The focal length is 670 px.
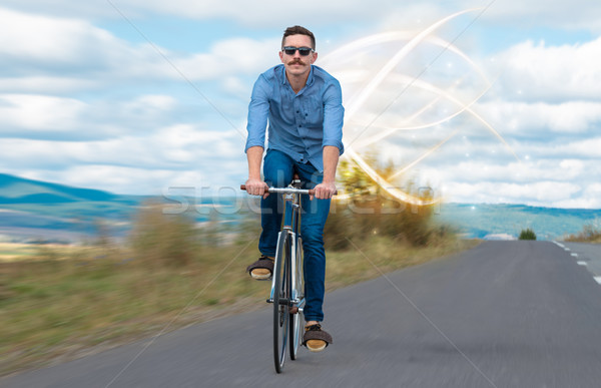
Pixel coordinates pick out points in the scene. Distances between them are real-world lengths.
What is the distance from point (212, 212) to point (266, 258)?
6.24 metres

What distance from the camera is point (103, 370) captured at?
174 inches

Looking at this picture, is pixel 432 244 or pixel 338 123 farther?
pixel 432 244

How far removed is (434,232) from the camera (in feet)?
60.4

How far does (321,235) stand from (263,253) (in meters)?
0.51

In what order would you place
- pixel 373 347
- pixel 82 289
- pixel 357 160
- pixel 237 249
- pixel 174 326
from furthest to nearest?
pixel 357 160 → pixel 237 249 → pixel 82 289 → pixel 174 326 → pixel 373 347

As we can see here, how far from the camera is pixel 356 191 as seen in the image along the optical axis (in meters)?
16.3

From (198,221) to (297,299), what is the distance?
5.80 meters

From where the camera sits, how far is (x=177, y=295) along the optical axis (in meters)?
8.16

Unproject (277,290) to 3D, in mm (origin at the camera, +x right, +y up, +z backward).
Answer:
(-145, -620, -4344)

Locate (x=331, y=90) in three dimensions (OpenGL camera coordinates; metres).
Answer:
(0.21, 0.72, -4.71)

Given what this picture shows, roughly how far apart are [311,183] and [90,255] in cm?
565

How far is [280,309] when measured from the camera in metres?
4.58

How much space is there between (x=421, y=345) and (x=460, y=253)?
11659 mm

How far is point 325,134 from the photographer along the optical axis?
4652 mm

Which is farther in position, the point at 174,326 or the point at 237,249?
the point at 237,249

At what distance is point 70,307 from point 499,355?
449 cm

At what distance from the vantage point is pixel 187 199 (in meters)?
10.7

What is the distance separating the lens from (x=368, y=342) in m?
5.36

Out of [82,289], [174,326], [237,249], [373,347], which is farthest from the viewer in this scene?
[237,249]

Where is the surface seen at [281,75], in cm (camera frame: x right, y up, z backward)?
(-13, 83, -475)

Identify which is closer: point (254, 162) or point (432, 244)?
point (254, 162)

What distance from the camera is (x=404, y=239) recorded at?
17609mm
